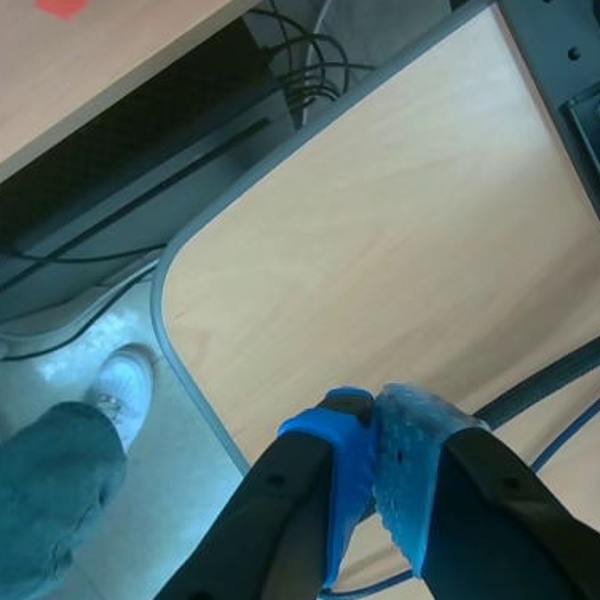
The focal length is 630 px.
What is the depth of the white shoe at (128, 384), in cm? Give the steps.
Real span ≈ 12.7 cm
Edges: (108, 418), (146, 355)
Span in the image = √((146 - 108)² + (418 - 355)²) = 74 px
Depth = focal length × real span / span in the image = 630 × 12.7 / 74 = 108.1 cm
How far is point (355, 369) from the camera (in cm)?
36.0
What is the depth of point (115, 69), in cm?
33.6
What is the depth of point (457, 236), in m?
0.341
